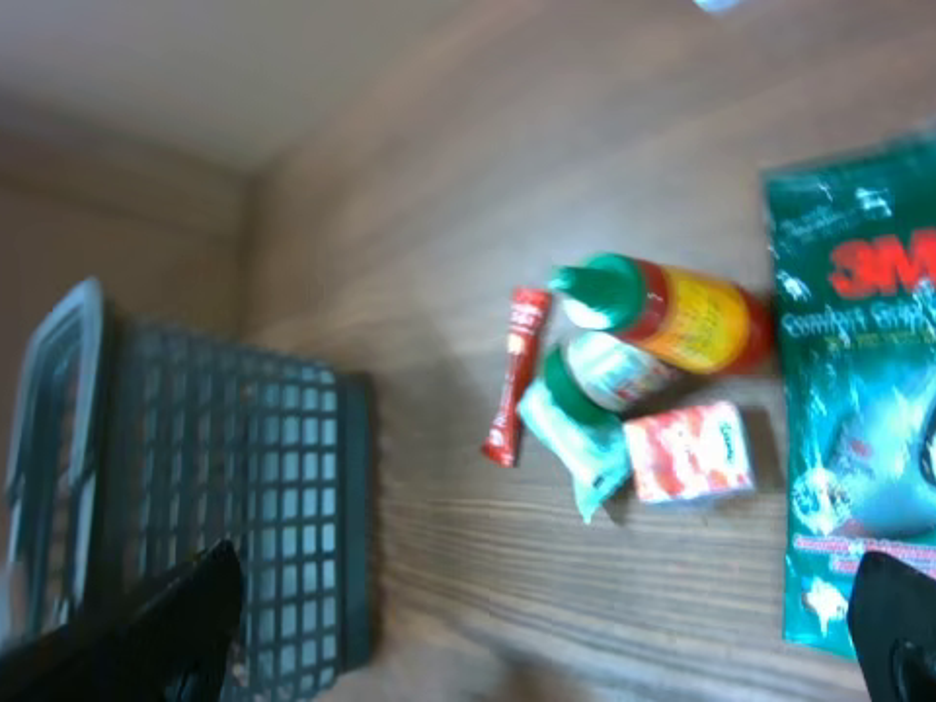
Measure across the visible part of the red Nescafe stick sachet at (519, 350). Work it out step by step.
Real size ≈ 15.2 cm
Edges: (496, 460), (533, 289)
Apparent size = √((533 − 496)² + (460 − 289)²) = 175 px
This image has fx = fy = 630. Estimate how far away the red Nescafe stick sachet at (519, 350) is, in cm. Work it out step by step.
Distance = focal length × real size / apparent size = 630 × 15.2 / 175 = 54.7 cm
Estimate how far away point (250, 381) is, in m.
0.61
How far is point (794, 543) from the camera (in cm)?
36.4
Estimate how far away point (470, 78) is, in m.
0.66
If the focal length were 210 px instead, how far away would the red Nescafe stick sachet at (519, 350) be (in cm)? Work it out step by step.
Distance = focal length × real size / apparent size = 210 × 15.2 / 175 = 18.2 cm
